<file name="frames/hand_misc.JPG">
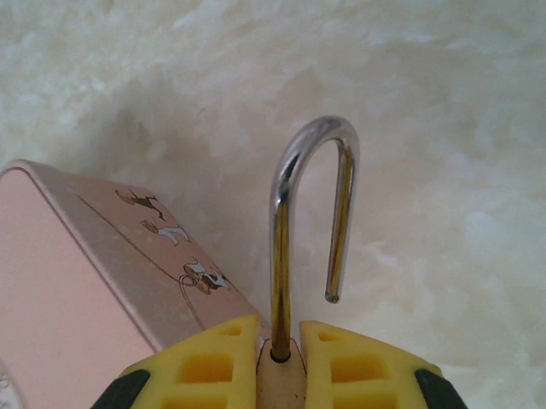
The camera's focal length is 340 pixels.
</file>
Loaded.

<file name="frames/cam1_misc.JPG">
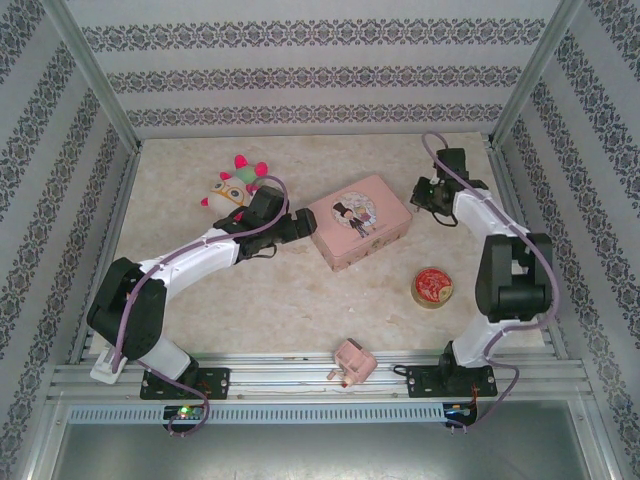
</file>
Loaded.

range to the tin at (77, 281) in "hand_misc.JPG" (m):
0.135
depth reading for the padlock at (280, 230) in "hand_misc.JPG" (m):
0.076
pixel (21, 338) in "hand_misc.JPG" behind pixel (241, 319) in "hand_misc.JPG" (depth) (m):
0.053
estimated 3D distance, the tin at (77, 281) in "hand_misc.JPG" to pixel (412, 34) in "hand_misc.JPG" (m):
0.207
